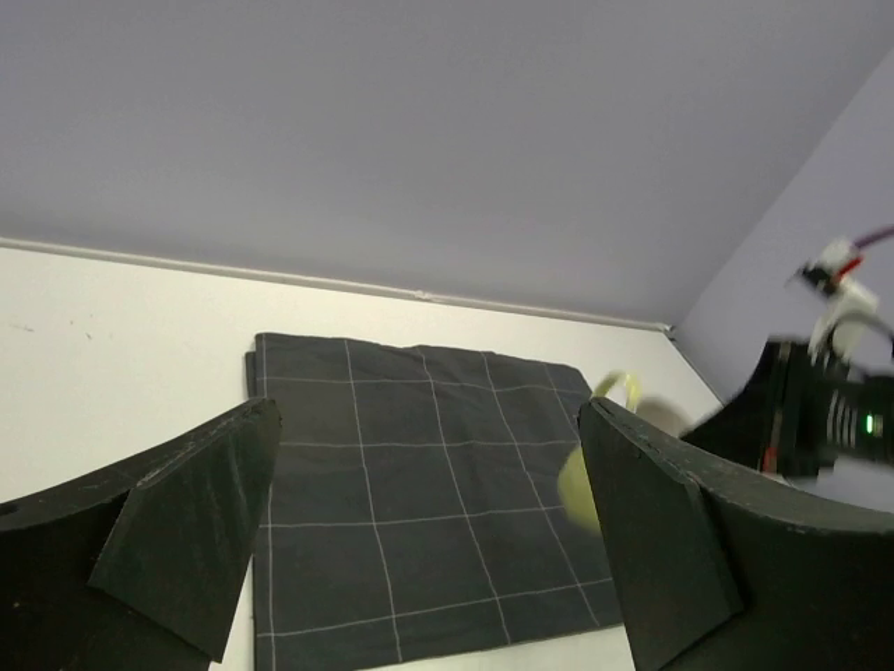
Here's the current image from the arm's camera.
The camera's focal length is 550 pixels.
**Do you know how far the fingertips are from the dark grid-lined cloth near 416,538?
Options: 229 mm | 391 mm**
391 mm

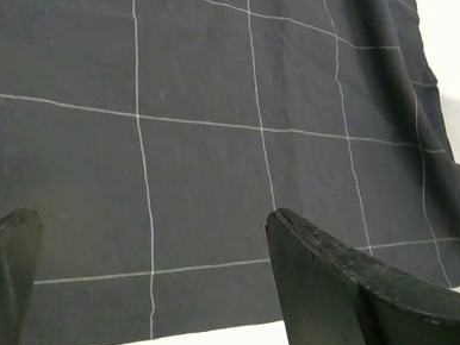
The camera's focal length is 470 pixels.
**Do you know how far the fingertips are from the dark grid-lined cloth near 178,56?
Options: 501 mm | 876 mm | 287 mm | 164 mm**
164 mm

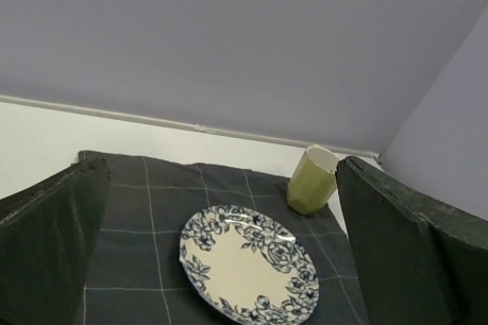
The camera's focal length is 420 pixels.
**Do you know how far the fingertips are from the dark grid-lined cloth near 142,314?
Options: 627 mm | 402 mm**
402 mm

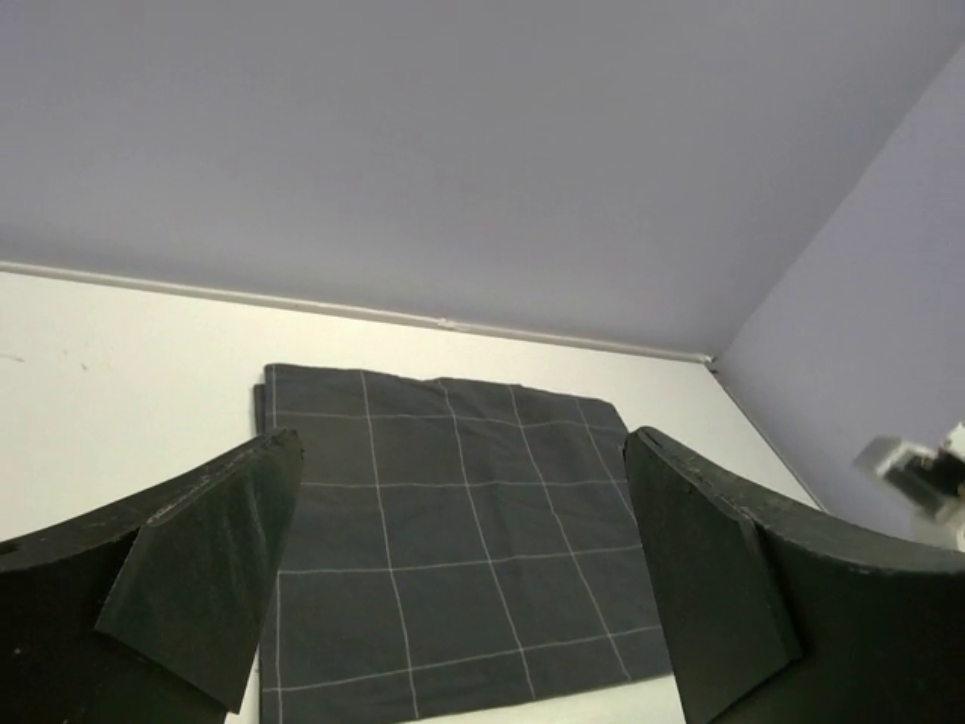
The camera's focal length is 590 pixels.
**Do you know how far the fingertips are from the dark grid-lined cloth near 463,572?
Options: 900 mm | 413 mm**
413 mm

